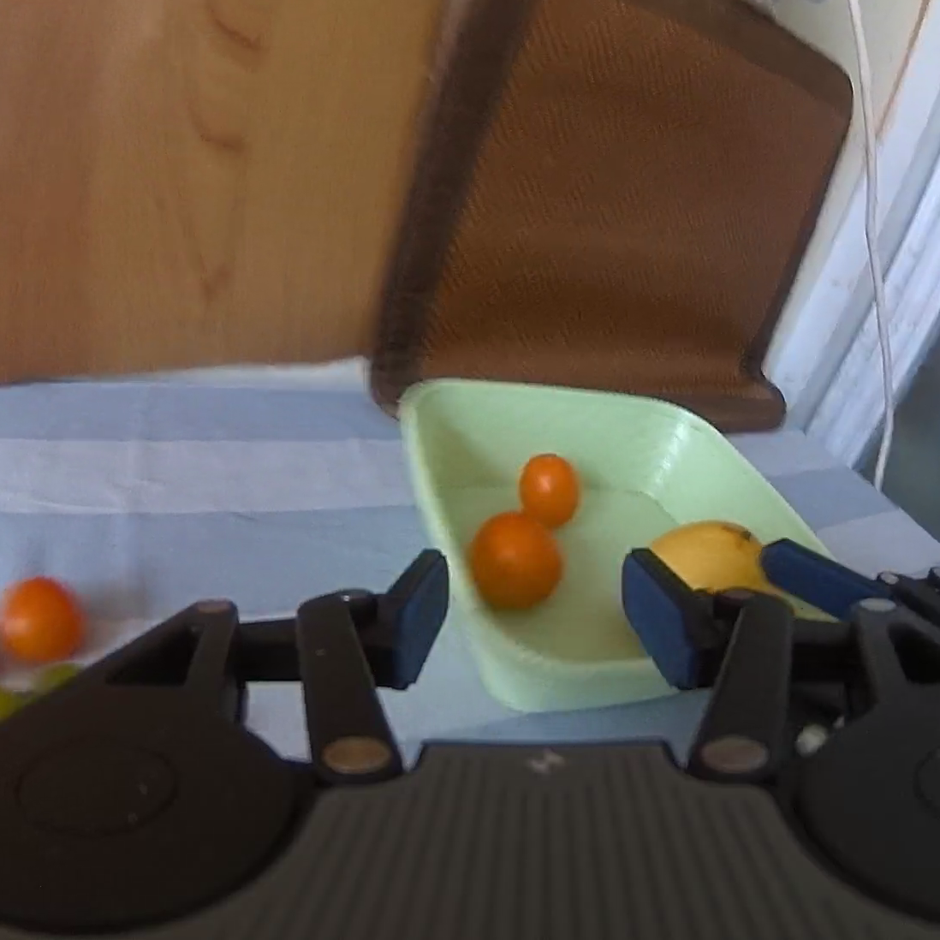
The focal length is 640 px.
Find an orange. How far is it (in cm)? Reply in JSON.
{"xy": [517, 562], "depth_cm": 24.4}
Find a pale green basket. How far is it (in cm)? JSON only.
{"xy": [655, 467], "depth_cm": 35.2}
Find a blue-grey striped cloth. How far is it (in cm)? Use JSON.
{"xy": [151, 493], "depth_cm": 24.6}
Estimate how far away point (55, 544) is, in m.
0.198
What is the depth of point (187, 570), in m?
0.217
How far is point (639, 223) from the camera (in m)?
0.423
